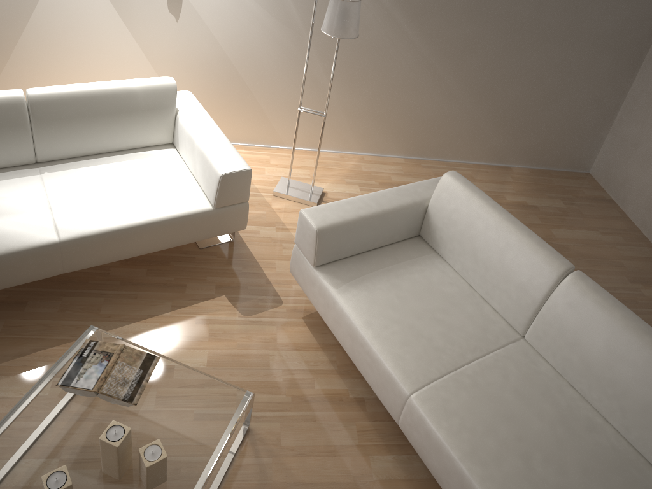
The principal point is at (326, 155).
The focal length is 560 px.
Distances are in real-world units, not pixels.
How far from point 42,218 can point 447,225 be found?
71.6 inches

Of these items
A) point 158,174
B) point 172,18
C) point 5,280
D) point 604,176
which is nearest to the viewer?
point 5,280

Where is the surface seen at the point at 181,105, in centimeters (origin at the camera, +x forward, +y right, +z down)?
(313, -81, -28)

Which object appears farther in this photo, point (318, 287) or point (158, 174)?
point (158, 174)

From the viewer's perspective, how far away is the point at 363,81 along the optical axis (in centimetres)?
381

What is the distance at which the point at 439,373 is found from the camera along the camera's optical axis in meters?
2.08

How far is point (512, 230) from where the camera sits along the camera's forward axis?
2.36 meters

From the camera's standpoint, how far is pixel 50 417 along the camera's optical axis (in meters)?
1.86

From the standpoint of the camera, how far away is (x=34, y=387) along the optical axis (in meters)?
1.94

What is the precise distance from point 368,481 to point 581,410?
83 cm

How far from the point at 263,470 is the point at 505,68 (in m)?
2.92

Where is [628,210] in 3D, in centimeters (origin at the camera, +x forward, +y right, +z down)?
(398, 216, 39)

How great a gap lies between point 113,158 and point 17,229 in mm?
648

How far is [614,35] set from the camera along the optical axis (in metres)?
3.82

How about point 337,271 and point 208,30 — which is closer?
point 337,271

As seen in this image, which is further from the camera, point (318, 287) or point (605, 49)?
point (605, 49)

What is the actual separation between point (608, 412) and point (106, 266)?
2.29 metres

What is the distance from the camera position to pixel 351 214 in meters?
2.52

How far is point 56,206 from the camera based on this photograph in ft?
8.27

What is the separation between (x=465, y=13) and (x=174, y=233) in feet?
7.51

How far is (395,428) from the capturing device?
230 centimetres

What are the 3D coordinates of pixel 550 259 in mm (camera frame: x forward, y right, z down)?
(2231, 898, 417)

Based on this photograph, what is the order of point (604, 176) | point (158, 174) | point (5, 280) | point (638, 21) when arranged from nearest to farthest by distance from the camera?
point (5, 280)
point (158, 174)
point (638, 21)
point (604, 176)
